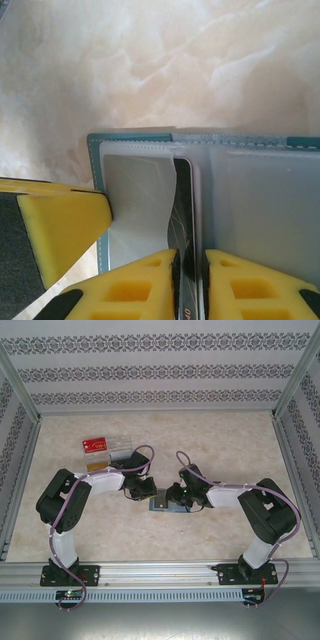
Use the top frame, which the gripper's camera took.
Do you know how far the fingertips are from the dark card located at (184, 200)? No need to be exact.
~2 centimetres
